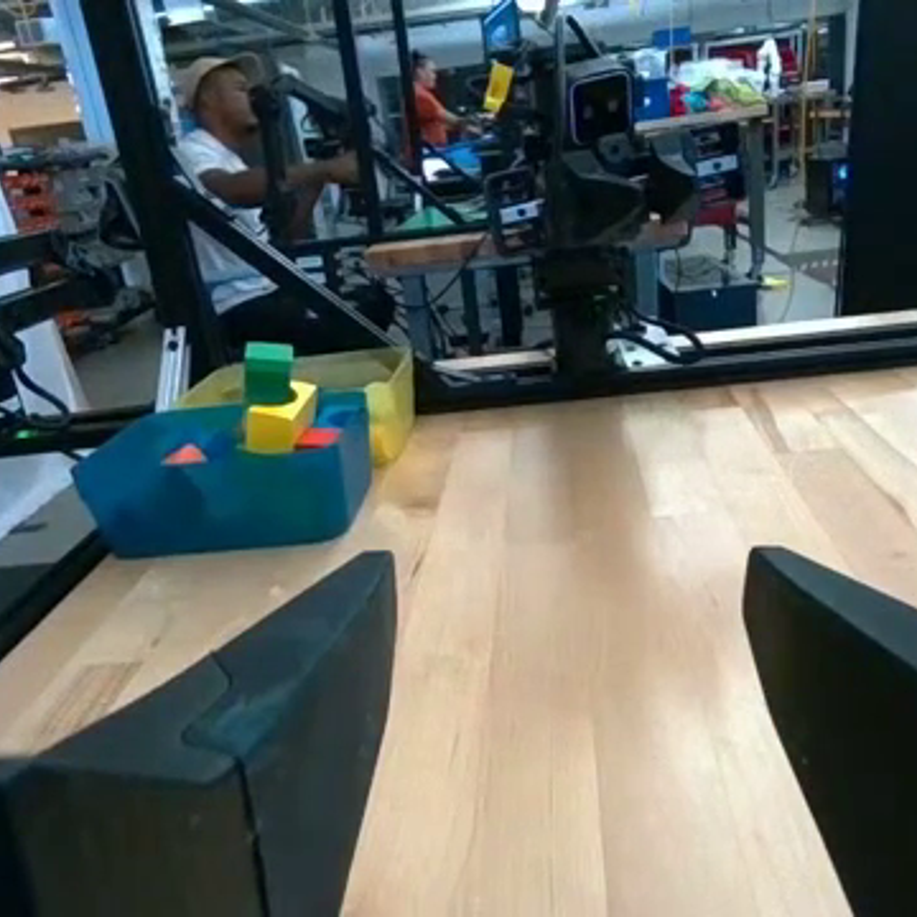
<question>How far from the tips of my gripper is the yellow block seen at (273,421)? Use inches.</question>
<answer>16.5 inches, roughly.</answer>
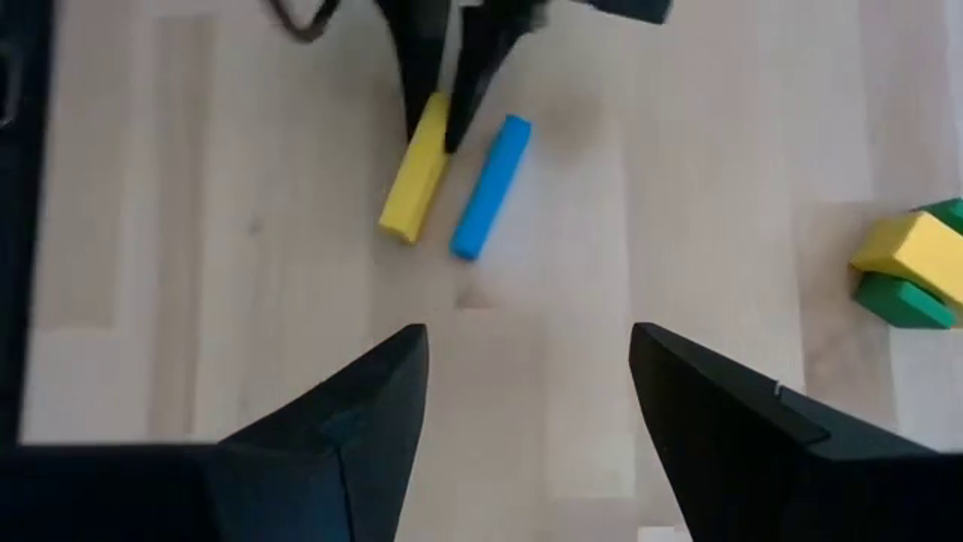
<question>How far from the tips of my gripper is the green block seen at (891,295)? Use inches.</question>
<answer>9.4 inches, roughly.</answer>
